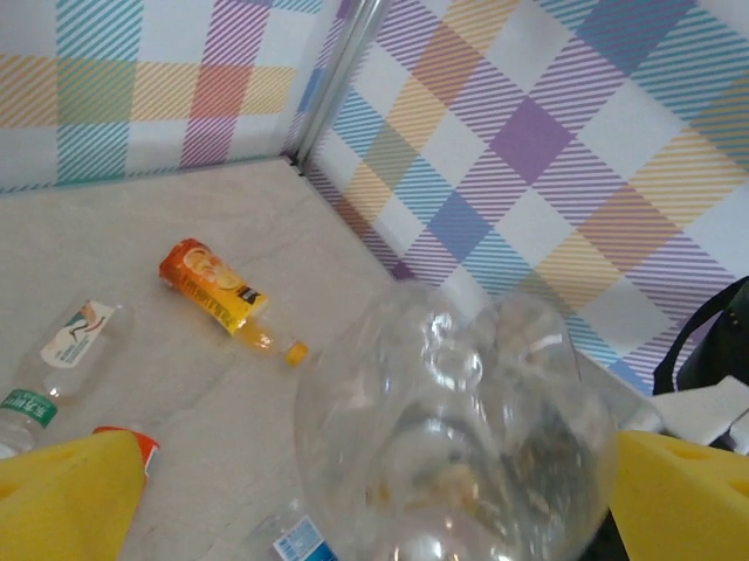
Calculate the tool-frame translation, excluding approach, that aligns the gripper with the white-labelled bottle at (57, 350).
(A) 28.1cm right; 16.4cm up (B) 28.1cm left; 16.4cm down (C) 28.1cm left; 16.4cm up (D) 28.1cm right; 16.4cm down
B
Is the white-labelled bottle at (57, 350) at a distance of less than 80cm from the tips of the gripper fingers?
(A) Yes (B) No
A
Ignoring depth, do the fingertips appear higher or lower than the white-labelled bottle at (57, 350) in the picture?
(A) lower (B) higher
A
